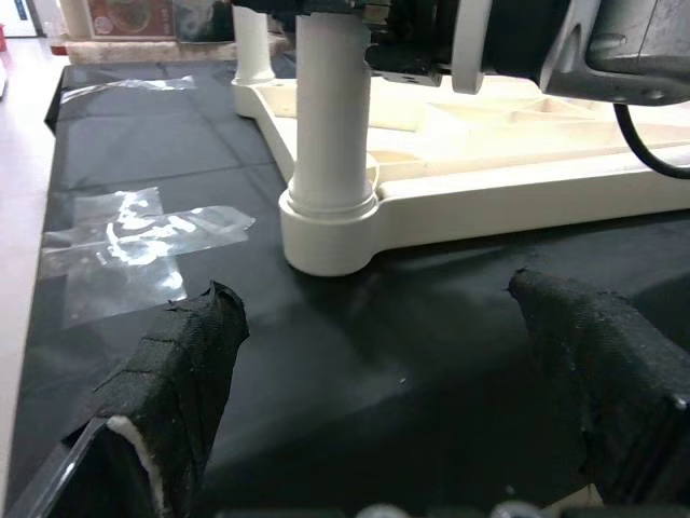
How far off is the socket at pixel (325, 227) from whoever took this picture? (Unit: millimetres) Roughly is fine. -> Looks like 227 mm.
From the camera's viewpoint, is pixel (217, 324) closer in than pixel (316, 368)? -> Yes
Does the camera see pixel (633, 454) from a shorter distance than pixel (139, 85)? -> Yes
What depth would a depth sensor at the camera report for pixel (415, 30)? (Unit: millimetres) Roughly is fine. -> 174 mm, roughly.
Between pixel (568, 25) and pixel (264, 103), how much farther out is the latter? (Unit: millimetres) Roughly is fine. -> Estimated 297 mm.
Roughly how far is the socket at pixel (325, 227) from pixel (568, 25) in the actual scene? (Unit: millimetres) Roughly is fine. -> About 134 mm apart.
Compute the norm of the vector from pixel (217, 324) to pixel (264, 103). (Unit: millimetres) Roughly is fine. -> approx 399 mm
